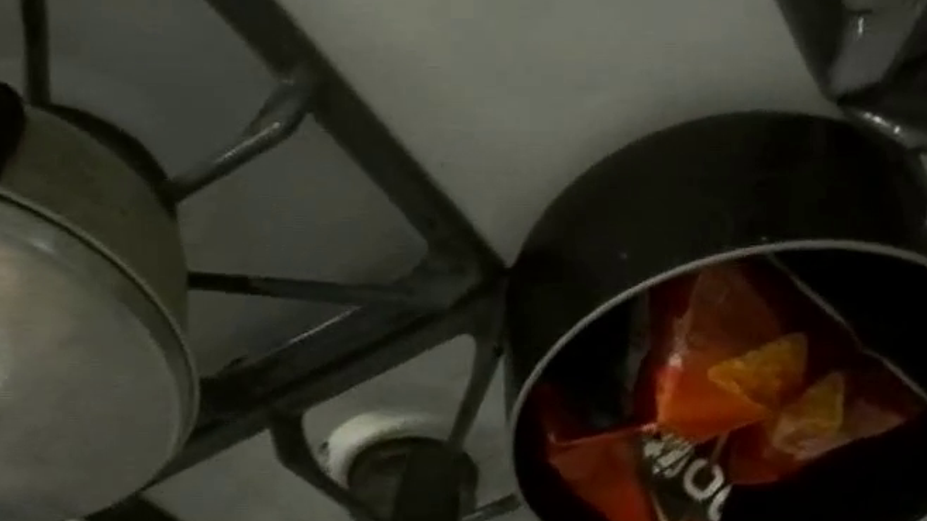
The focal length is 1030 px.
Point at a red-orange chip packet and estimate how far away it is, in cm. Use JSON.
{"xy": [762, 385], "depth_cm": 34.7}
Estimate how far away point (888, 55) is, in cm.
34.8
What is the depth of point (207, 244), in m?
0.420
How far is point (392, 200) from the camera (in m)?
0.398
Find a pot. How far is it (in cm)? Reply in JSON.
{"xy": [750, 185], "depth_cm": 33.1}
